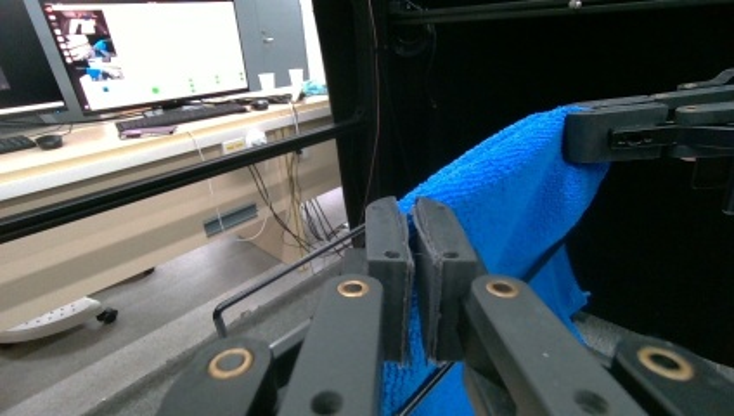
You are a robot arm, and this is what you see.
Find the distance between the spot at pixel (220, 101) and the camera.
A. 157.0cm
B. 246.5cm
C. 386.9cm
A. 157.0cm
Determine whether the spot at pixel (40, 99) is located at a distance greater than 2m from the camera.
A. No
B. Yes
A. No
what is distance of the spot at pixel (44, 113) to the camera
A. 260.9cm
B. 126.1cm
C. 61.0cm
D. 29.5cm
B. 126.1cm
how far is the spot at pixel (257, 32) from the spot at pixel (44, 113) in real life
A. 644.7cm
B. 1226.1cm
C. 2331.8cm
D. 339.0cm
D. 339.0cm
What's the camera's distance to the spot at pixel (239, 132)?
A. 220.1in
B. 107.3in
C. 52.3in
C. 52.3in
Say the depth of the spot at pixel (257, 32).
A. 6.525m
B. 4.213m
B. 4.213m
